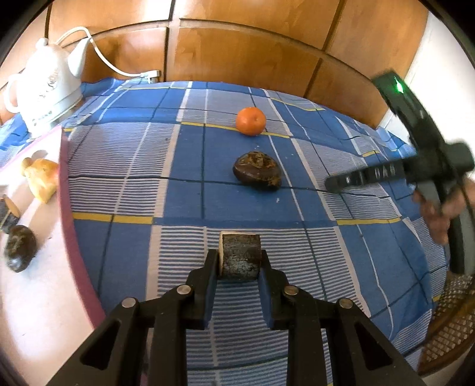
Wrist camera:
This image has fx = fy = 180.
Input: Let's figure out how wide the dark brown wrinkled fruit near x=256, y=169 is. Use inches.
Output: Approximately 1.9 in
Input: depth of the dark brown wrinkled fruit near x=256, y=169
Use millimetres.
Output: Approximately 168 mm
